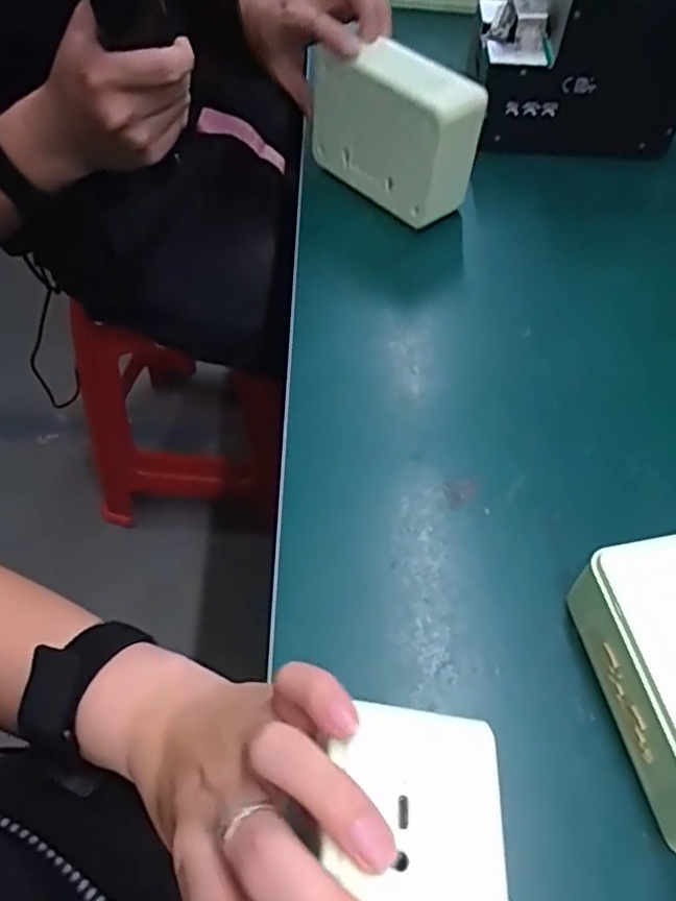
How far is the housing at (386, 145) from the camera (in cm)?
57.2
